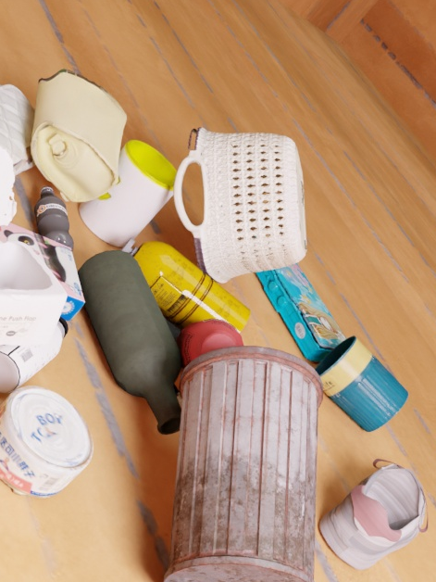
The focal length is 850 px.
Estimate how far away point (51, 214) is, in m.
0.933
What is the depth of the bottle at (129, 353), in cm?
86.0
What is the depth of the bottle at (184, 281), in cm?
99.8
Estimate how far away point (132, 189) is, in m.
1.000
